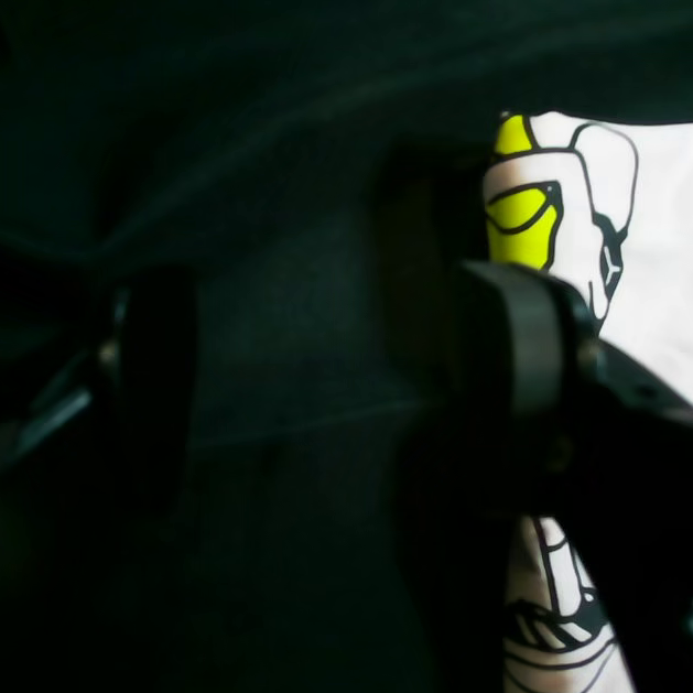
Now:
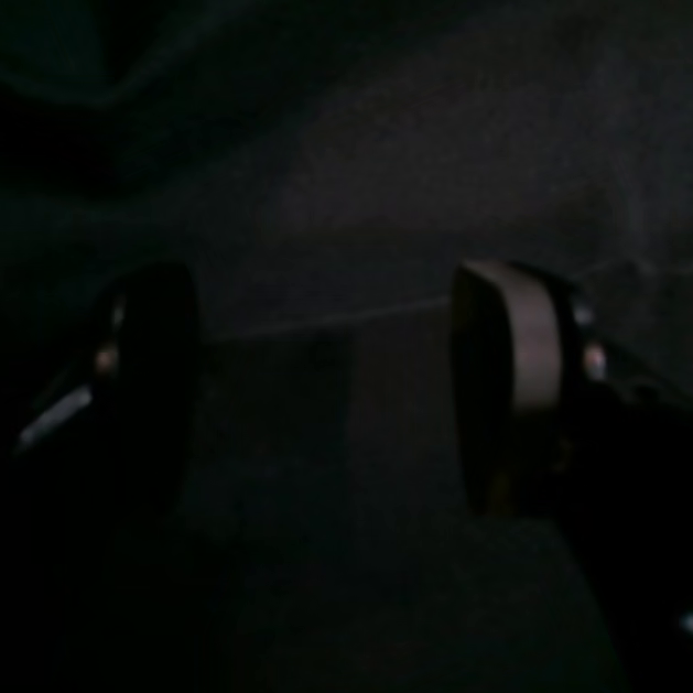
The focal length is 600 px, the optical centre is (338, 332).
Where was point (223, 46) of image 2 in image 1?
[186, 211]
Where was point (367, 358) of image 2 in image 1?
[307, 462]
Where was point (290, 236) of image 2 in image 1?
[240, 360]
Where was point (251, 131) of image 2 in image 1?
[208, 276]
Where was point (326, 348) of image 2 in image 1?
[272, 455]
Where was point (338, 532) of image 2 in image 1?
[285, 620]
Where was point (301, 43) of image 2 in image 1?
[249, 207]
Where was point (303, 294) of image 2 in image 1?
[252, 409]
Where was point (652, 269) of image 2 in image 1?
hidden
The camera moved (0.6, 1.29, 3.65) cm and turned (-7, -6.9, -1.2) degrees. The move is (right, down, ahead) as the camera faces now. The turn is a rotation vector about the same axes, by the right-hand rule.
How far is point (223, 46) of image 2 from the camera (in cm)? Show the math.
In image 1: (186, 211)
Lens distortion: small
With the camera's turn undone = (186, 211) rotated by (7, 6.9, 1.2) degrees = (261, 134)
Disparity in y = 134 - 46 = 88 px
Pixels from centre = 134 - 332 = -198 px
Depth = (focal length × move down - pixels from centre × move ahead) / disparity = (600 × 1.29 - (-198) × 3.65) / 88 = (774 - (-722.7)) / 88 = 1496.7 / 88 = 17.0 cm
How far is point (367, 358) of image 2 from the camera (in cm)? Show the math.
In image 1: (307, 462)
Lens distortion: small
With the camera's turn undone = (307, 462) rotated by (7, 6.9, 1.2) degrees = (377, 387)
Disparity in y = 387 - 358 = 29 px
Pixels from centre = 387 - 332 = 55 px
Depth = (focal length × move down - pixels from centre × move ahead) / disparity = (600 × 1.29 - 55 × 3.65) / 29 = (774 - 200.75) / 29 = 573.25 / 29 = 19.8 cm
